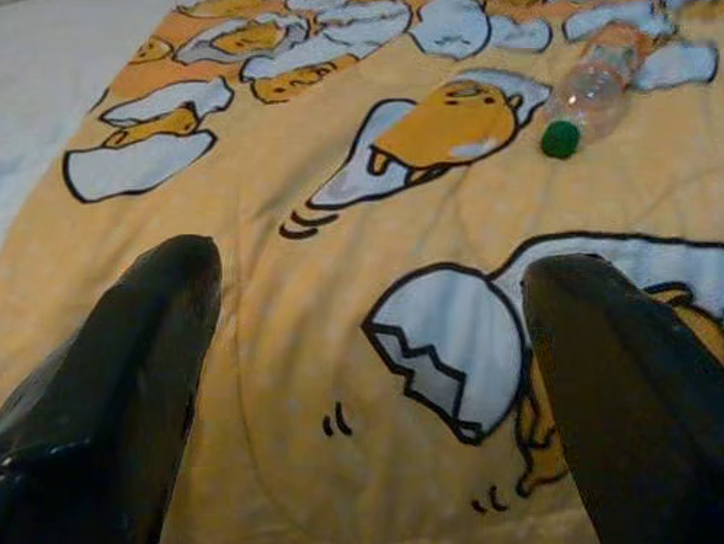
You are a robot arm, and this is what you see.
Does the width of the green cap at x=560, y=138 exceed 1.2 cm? yes
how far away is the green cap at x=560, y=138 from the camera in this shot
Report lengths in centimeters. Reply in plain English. It's 47.2 cm away.
